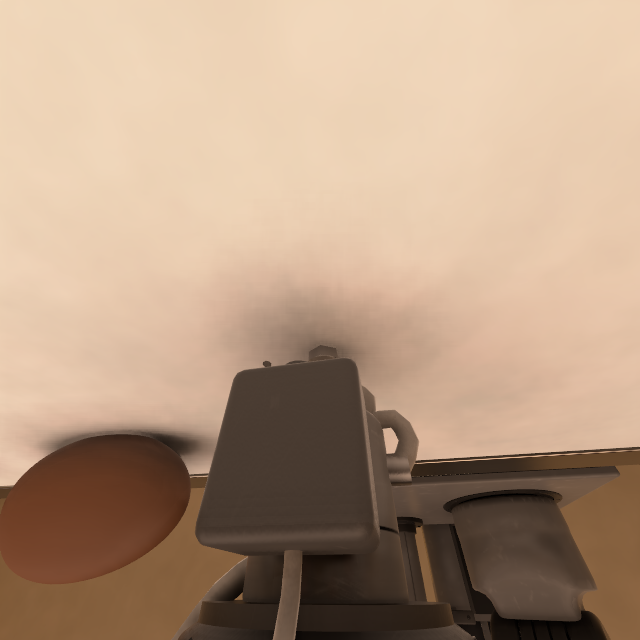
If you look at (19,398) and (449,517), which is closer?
(19,398)

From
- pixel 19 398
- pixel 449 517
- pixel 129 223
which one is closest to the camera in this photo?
pixel 129 223

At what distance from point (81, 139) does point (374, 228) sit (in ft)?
0.24

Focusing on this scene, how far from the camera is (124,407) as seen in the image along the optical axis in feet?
0.51

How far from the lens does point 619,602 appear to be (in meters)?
1.36

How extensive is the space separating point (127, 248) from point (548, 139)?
0.372 ft

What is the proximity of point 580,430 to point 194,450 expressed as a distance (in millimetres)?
257

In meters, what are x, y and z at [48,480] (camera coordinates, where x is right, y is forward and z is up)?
(-0.156, 0.160, -0.092)

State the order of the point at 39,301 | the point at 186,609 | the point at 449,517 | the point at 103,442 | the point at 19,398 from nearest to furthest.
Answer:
the point at 39,301 < the point at 19,398 < the point at 103,442 < the point at 449,517 < the point at 186,609

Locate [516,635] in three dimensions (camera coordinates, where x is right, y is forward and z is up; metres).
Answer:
(0.223, 0.316, -0.359)

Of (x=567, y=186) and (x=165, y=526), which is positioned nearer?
(x=567, y=186)

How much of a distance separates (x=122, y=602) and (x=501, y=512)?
2552 millimetres

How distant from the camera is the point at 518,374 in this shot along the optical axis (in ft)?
0.43

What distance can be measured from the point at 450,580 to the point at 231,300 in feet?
2.20

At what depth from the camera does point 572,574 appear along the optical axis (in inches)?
12.39

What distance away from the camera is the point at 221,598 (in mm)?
67

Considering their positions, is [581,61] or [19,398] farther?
[19,398]

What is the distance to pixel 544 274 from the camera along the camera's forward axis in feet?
0.29

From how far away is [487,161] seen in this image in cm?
6.6

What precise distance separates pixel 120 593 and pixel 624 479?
3.22 metres

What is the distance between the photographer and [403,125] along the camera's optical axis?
0.06m

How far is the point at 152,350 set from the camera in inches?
4.68

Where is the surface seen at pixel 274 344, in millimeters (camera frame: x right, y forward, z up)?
(-19, 116, -10)
